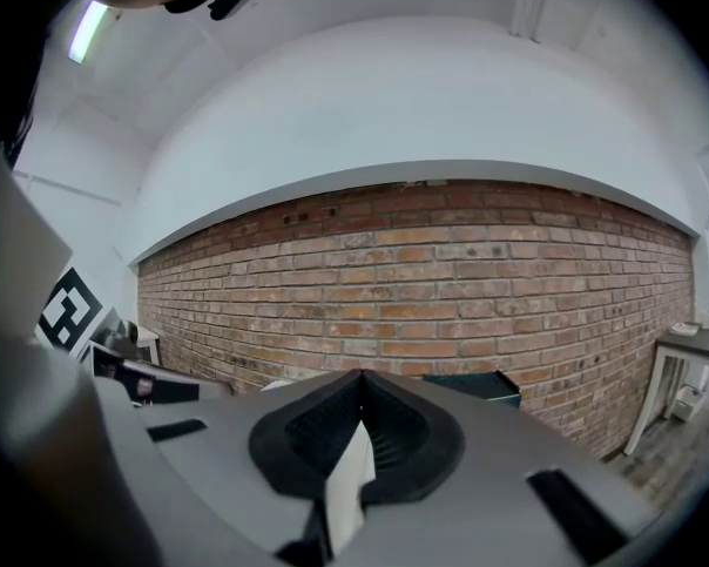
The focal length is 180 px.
How far do you reckon the spot at pixel x=389, y=128 is from the spot at pixel x=223, y=342?
Options: 1104 mm | 2111 mm
Answer: 1104 mm
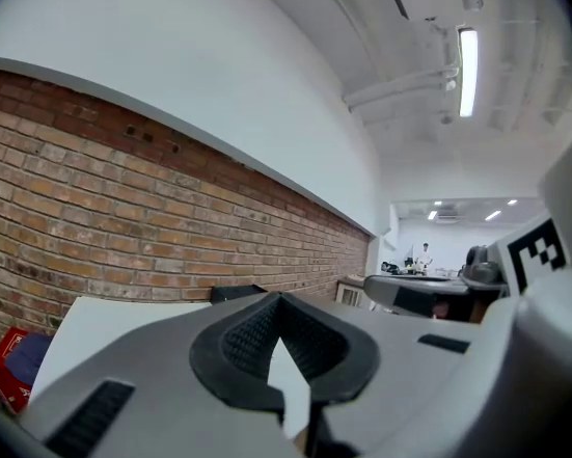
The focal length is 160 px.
How far do you reckon the spot at pixel x=321, y=252 is from the spot at pixel x=351, y=138?
Options: 733 mm | 1352 mm
Answer: 1352 mm
